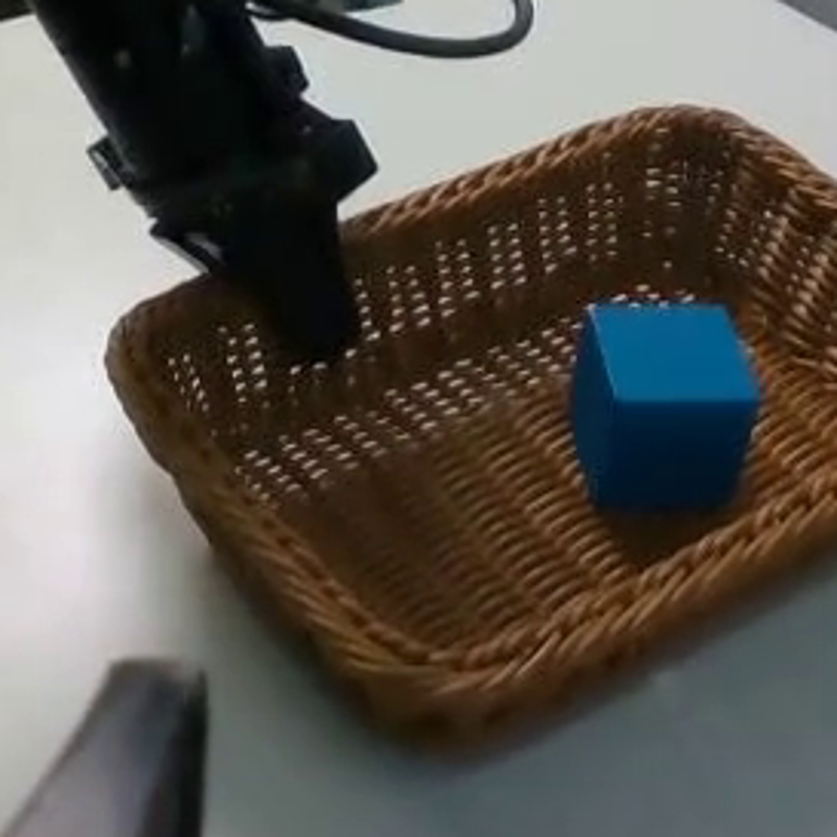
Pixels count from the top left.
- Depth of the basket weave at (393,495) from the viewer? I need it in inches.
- 26.2 in
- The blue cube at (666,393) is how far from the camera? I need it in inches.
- 24.8 in
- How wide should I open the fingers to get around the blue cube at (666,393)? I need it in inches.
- 2.6 in
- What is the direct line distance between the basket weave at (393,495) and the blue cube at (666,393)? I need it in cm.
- 10.4 cm
